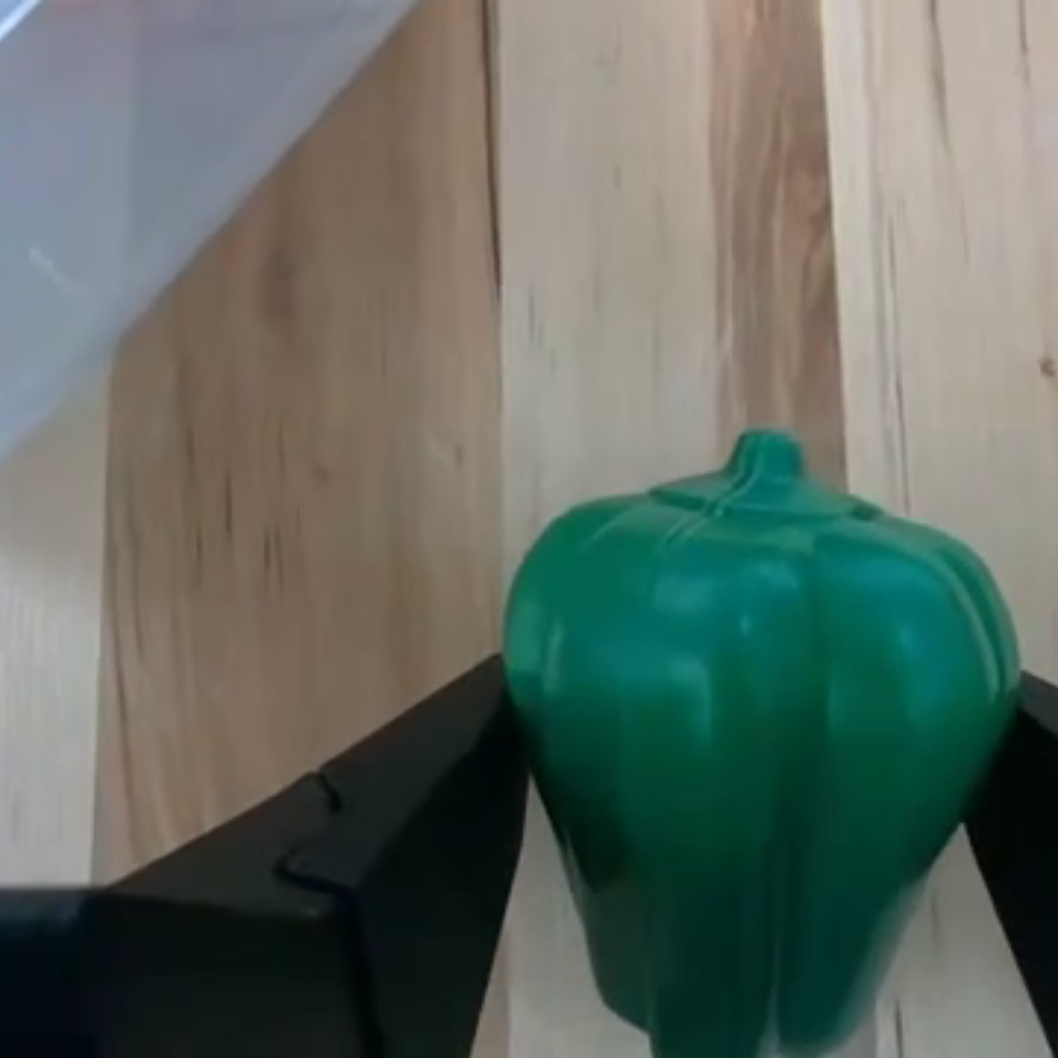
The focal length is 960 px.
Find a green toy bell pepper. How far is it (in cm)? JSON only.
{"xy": [759, 756], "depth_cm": 7.4}
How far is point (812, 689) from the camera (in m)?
0.073
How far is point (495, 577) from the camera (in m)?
0.117
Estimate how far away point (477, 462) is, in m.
0.118
